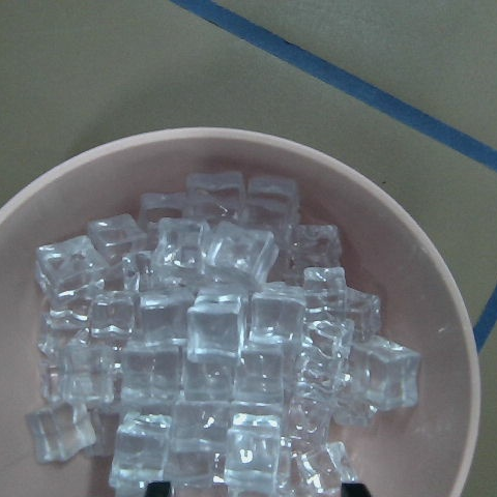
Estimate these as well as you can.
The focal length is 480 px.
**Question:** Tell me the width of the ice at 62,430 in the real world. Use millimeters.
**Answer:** 27 mm

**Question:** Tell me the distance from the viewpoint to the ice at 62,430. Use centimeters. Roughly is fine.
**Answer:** 22 cm

